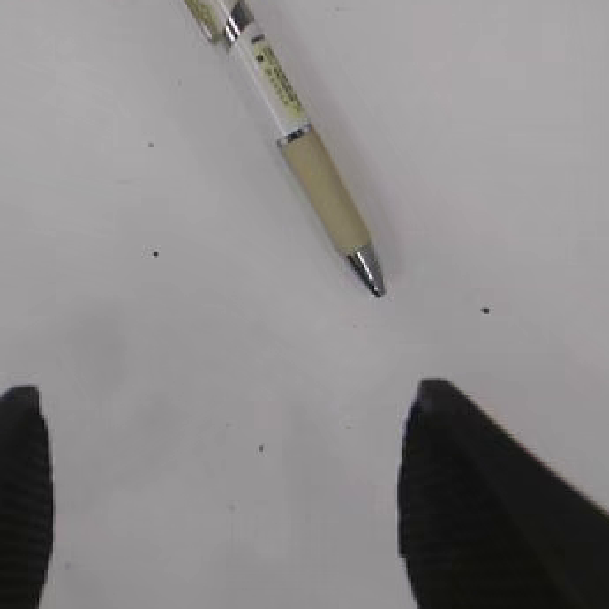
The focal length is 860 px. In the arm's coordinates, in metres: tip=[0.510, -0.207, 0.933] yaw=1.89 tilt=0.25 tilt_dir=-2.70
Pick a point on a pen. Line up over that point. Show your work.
Pen: at (256, 64)
Spot straight below the gripper: (227, 227)
Error right in the picture ≈ 0.008 m
Error up in the picture ≈ 0.048 m
Picture right, in the arm's axes = (cos(yaw), sin(yaw)) = (cos(1.89), sin(1.89)) = (-0.314, 0.949)
Picture up, in the arm's axes = (-sin(yaw), cos(yaw)) = (-0.949, -0.314)
Move = error right × picture right + error up × picture up = 0.008 × (-0.314, 0.949) + 0.048 × (-0.949, -0.314) = (-0.048, -0.007) m
Goal = tip + move = (0.510, -0.207) + (-0.048, -0.007) = (0.462, -0.214) m
Length of the move = √((-0.048)² + (-0.007)²) = 0.049 m
Lined up already (within 0.02 m)? 0.049 ≥ 0.02, so no
